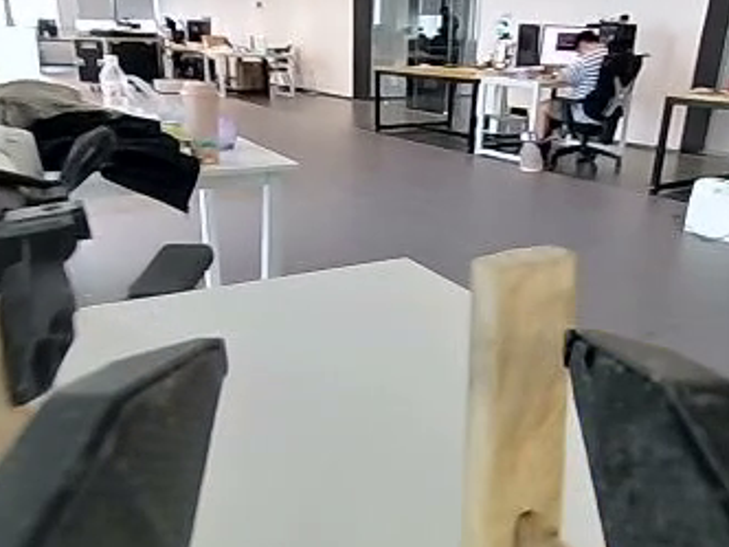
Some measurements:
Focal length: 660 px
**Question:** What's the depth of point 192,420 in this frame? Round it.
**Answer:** About 4 inches

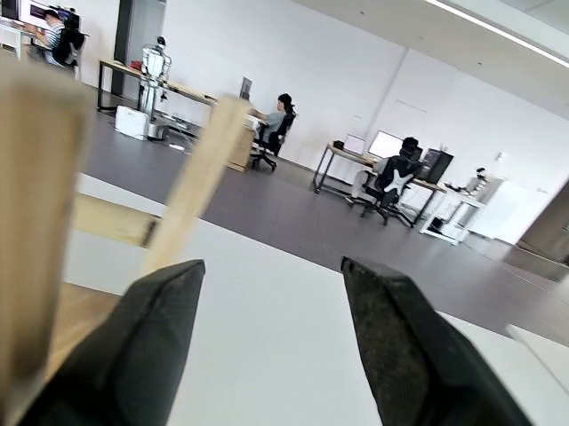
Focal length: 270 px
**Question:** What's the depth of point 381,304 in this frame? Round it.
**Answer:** About 3 inches

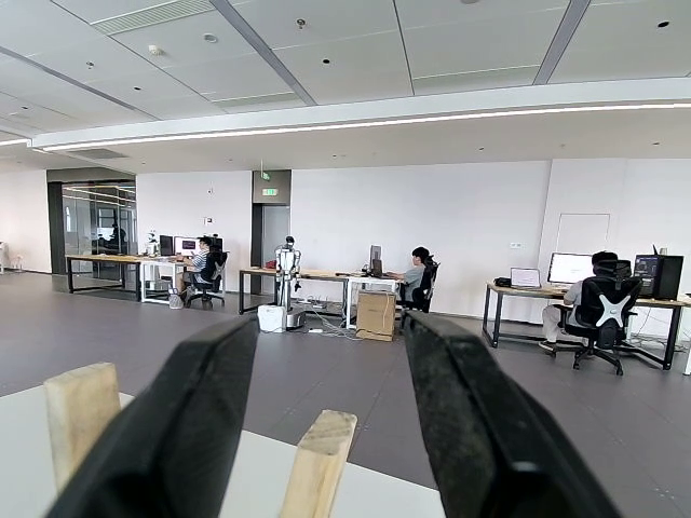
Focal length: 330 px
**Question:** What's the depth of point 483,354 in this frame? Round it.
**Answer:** About 3 inches

